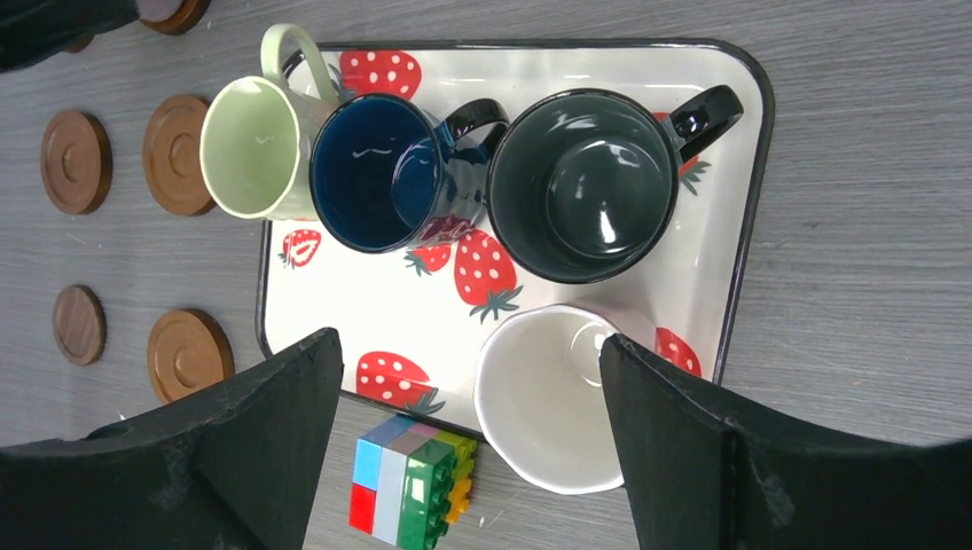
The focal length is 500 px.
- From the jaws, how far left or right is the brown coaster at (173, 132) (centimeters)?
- 28.1 cm left
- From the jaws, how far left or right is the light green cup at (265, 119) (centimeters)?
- 14.2 cm left
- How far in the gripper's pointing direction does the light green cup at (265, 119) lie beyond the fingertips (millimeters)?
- 218 mm
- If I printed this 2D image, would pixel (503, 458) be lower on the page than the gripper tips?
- yes
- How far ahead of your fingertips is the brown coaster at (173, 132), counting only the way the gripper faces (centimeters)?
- 31.9 cm
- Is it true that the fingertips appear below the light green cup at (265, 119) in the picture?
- yes
